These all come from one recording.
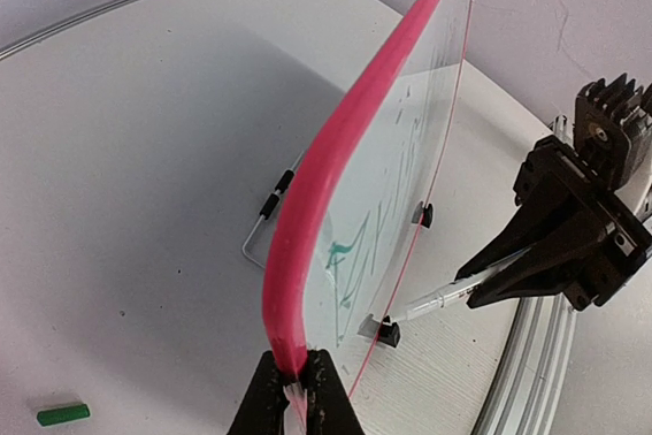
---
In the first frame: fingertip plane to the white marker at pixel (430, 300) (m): 0.071
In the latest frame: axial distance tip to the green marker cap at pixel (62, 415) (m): 0.053
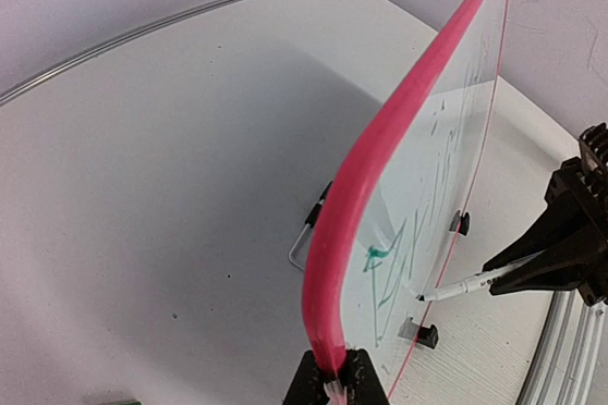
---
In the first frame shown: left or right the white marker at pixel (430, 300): right
